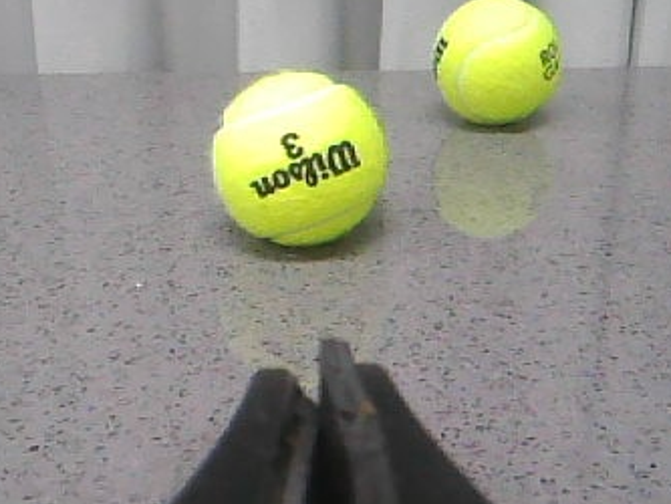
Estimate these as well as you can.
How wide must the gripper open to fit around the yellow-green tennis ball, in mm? 70 millimeters
